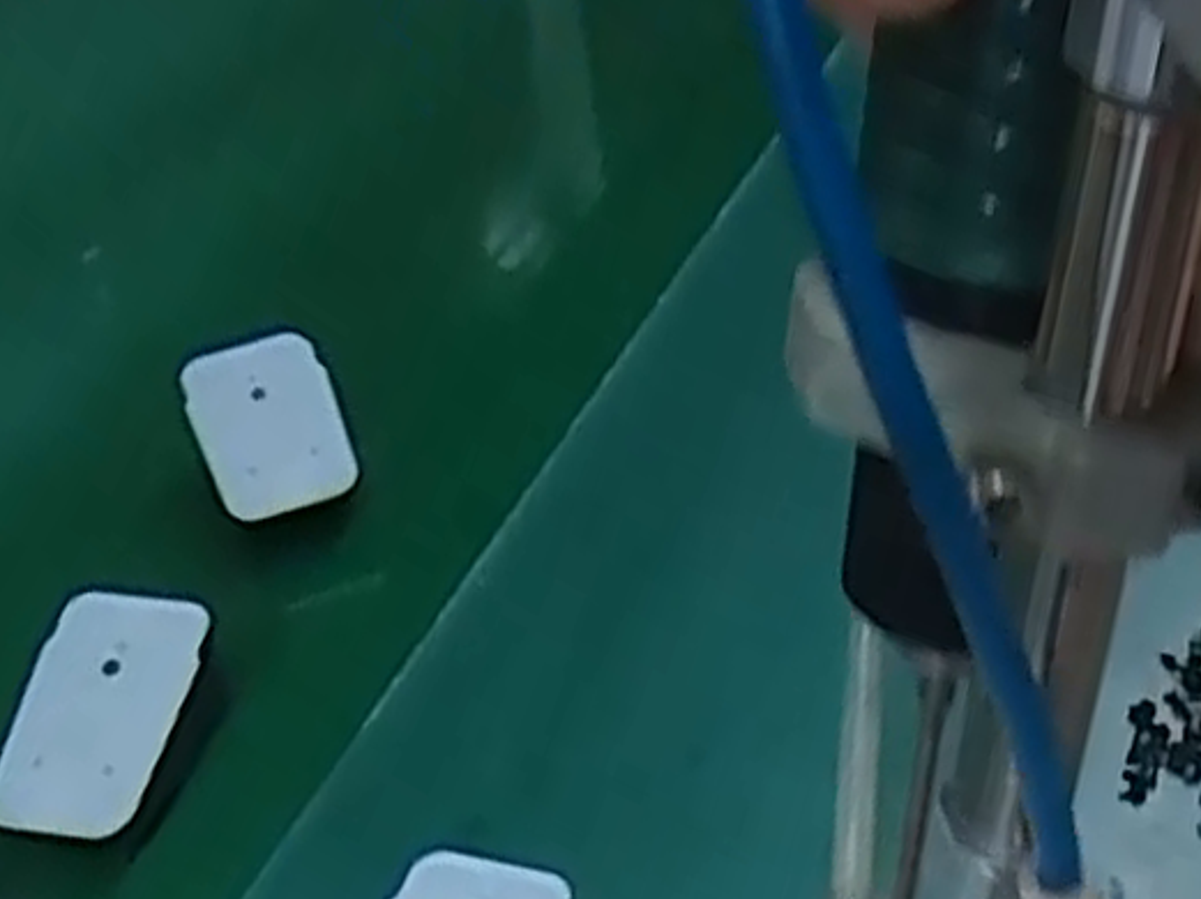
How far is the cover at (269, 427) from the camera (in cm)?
54.6
